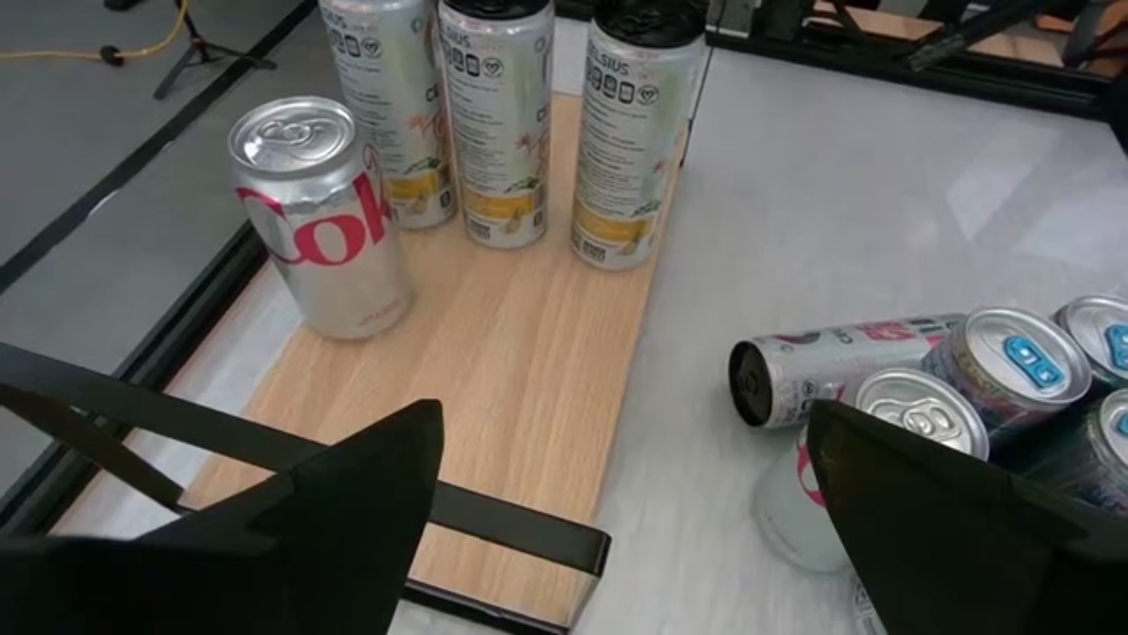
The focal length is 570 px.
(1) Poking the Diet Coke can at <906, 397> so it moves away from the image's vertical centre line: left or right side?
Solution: left
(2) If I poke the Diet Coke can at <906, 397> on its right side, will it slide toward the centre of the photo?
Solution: yes
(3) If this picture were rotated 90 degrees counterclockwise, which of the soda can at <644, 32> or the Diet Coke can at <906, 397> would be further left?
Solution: the soda can
